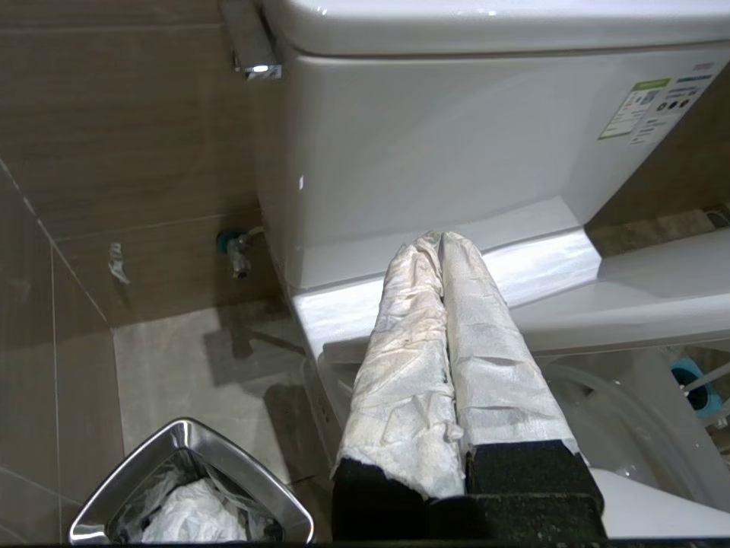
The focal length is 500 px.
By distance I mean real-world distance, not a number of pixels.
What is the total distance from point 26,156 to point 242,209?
0.275 m

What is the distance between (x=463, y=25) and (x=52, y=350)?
0.590 meters

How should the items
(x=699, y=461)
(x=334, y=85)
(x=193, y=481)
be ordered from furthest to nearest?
(x=193, y=481) → (x=699, y=461) → (x=334, y=85)

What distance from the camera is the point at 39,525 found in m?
0.468

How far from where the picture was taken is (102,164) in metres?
0.620

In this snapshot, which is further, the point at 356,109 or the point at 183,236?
the point at 183,236

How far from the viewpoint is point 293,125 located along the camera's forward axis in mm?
346

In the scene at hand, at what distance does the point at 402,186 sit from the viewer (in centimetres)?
43.0

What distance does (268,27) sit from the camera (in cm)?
32.8

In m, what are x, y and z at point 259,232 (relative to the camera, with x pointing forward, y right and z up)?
(0.786, -0.165, 0.065)

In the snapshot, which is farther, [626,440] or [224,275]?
[224,275]

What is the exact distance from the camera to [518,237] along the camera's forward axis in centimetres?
60.6

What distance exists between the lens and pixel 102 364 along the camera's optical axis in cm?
81.9

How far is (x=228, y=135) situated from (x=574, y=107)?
422mm

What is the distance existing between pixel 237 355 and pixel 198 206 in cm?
32.2

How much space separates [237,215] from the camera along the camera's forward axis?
774mm

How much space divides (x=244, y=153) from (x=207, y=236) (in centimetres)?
17.9

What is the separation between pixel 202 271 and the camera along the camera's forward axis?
0.865 metres

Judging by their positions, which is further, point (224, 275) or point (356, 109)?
point (224, 275)

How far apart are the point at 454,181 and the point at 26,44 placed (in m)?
0.420

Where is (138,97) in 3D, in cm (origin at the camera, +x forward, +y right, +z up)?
(55.9, -25.2, 19.7)

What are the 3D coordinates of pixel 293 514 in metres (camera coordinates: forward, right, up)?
(0.548, -0.079, -0.269)

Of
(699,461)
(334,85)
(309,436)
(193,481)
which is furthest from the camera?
(309,436)
